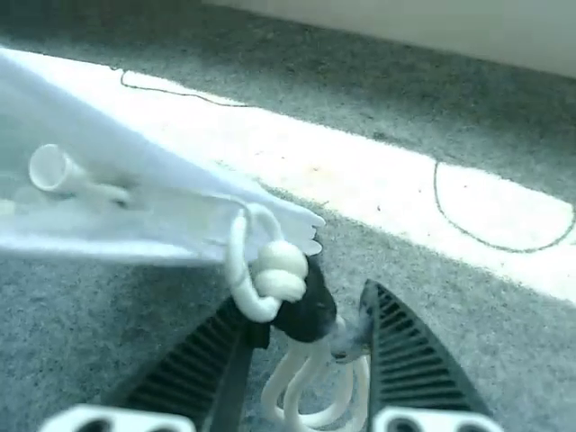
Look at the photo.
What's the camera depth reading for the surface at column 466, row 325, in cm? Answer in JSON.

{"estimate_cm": 23.5}

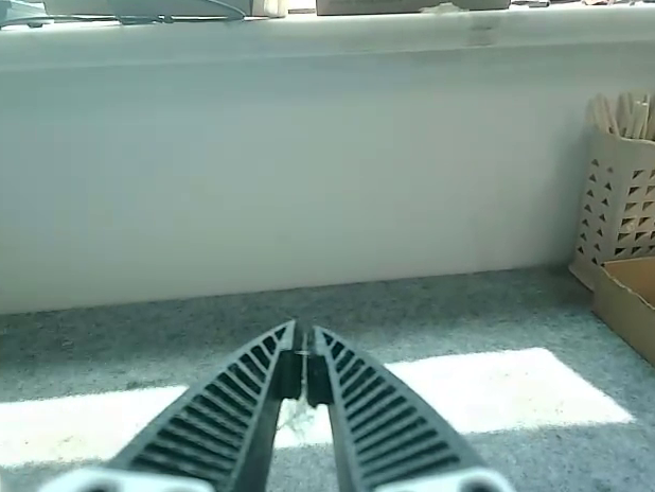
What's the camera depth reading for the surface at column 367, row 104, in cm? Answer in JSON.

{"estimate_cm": 45.3}

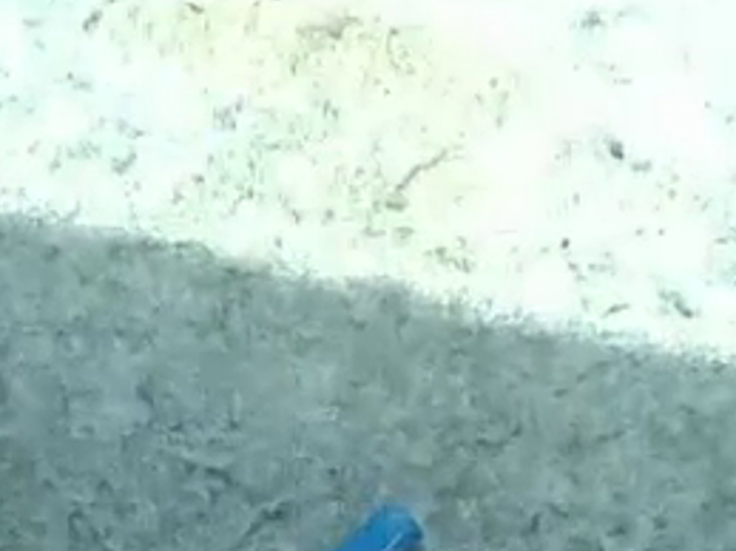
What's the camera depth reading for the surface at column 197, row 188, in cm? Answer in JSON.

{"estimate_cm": 25.3}

